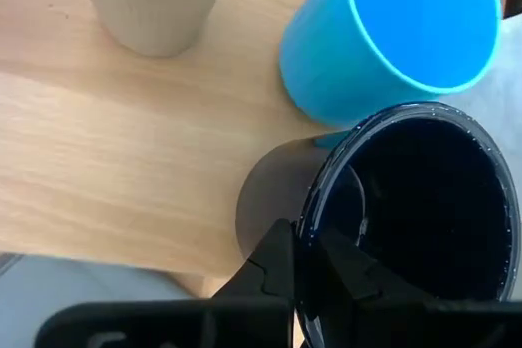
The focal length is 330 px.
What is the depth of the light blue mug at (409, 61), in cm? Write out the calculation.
True size ~ 10.3 cm
Opposite edges: (280, 61), (490, 61)
Size in the image = 490 - 280 = 210 px
Distance from the camera = focal length * true size / size in the image = 330 * 10.3 / 210 = 16.2 cm
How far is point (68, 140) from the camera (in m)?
0.168
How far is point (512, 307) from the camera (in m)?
0.036
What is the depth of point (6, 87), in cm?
16.0
